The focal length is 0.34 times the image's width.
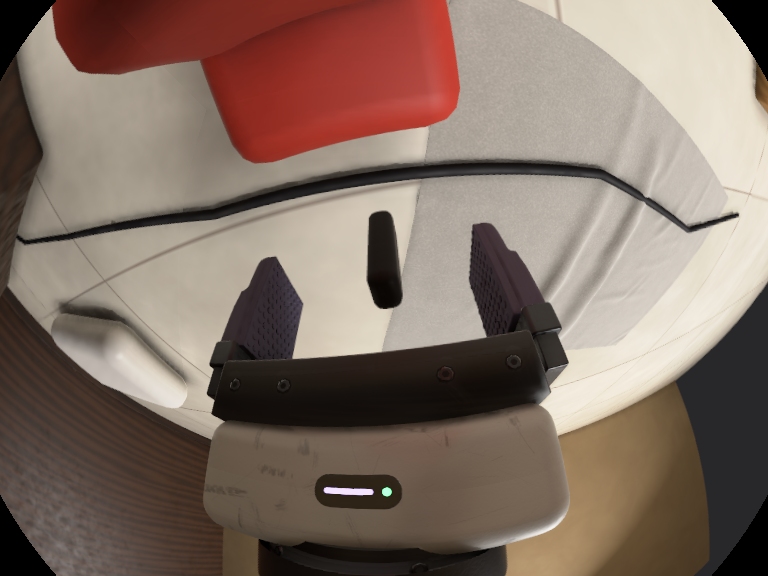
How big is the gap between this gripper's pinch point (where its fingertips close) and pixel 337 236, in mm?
107

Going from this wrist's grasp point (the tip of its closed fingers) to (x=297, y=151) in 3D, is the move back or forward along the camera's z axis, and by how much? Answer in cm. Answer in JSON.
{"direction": "back", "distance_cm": 7.5}

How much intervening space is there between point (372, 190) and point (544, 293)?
0.232 meters

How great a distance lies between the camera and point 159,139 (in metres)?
0.137

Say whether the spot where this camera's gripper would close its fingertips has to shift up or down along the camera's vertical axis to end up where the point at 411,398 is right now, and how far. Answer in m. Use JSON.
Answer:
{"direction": "down", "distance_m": 0.036}

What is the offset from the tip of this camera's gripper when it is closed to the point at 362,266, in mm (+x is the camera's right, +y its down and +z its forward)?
(-17, -11, 121)

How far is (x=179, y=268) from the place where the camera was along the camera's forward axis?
9.49 inches

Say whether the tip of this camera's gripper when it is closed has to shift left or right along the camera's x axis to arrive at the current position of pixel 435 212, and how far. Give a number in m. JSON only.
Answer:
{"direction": "right", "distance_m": 0.046}

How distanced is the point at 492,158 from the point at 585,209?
0.120 meters

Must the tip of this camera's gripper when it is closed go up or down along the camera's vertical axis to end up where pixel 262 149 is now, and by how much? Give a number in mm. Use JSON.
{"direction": "up", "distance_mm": 23}

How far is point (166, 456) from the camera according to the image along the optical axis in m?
0.952

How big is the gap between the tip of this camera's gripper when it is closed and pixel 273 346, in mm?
62

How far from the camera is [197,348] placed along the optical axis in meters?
0.373

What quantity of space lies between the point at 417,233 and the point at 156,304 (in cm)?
37.9

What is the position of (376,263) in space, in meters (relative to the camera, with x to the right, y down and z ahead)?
(-0.003, -0.008, 0.088)

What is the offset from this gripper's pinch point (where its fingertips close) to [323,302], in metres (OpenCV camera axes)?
(-0.064, 0.026, 0.157)

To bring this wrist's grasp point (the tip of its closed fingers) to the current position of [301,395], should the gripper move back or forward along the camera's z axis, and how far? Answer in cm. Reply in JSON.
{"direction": "back", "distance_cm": 6.8}

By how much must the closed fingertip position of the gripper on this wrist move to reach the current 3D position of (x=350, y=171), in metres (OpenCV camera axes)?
(-0.021, -0.077, 0.051)

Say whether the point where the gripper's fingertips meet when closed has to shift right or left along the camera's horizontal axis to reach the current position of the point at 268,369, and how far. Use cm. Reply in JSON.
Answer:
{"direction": "left", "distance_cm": 3.0}

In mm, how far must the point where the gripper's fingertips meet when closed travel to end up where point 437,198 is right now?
102
